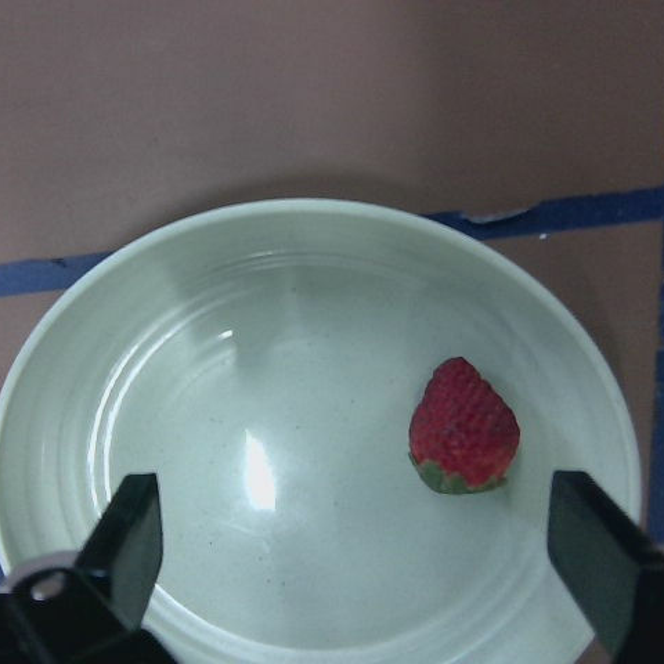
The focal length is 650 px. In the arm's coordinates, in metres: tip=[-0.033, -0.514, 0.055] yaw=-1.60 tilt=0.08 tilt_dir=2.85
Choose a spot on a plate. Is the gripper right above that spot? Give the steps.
Plate: pixel (248, 353)
Going straight down, the gripper lands at: (350, 409)
Gap right in the image ~ -0.032 m
Gap up in the image ~ 0.019 m
Image right, in the arm's axes = (cos(yaw), sin(yaw)) = (cos(-1.60), sin(-1.60)) = (-0.029, -1.000)
Image up, in the arm's axes = (-sin(yaw), cos(yaw)) = (1.000, -0.029)
Move = gap right * image right + gap up * image up = -0.032 * (-0.029, -1.000) + 0.019 * (1.000, -0.029) = (0.020, 0.031) m
New position = tip + move = (-0.033, -0.514) + (0.020, 0.031) = (-0.013, -0.483) m
Length of the move = sqrt(0.020**2 + 0.031**2) = 0.037 m
Lined up (within 0.02 m)? 0.037 >= 0.02, so no
